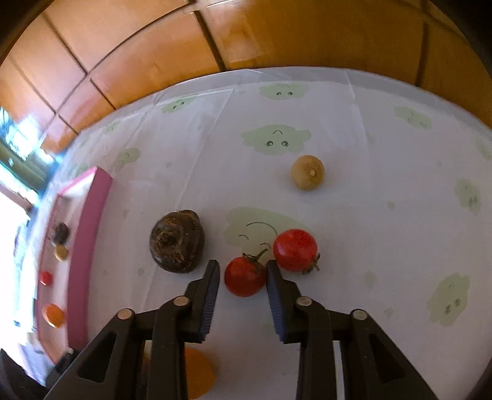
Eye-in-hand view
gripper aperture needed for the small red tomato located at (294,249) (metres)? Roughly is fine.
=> Looks like 0.03 metres.
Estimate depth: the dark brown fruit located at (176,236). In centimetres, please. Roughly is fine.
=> About 13 centimetres from the camera.
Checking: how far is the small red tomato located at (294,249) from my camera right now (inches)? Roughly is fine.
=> Depth: 4 inches.
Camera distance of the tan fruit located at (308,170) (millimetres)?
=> Depth: 127 millimetres.
